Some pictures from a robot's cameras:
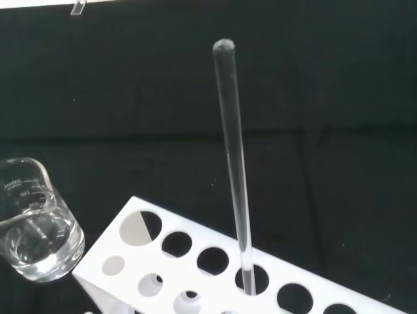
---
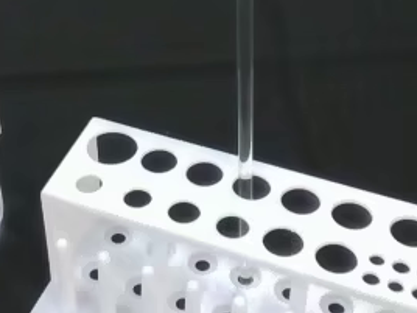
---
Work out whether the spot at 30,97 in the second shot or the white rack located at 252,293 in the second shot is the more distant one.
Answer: The spot at 30,97 in the second shot
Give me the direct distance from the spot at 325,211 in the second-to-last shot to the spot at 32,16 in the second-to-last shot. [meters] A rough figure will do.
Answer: Around 0.59 m
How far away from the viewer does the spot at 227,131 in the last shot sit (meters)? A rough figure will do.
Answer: Around 0.71 m
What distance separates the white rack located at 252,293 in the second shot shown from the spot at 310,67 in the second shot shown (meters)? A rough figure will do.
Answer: Around 0.27 m
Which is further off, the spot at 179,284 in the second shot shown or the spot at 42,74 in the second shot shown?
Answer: The spot at 42,74 in the second shot shown
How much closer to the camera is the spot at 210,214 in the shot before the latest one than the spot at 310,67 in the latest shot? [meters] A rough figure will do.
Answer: 0.37 m
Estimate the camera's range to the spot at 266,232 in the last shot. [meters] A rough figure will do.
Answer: Around 0.53 m
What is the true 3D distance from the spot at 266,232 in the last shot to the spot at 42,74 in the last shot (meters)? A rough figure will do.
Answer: Around 0.30 m
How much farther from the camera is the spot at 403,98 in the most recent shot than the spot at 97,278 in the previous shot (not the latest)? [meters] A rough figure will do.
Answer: 0.48 m
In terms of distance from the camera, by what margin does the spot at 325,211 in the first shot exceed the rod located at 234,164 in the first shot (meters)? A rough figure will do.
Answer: Around 0.20 m
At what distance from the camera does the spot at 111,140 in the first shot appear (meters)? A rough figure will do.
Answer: Around 0.47 m
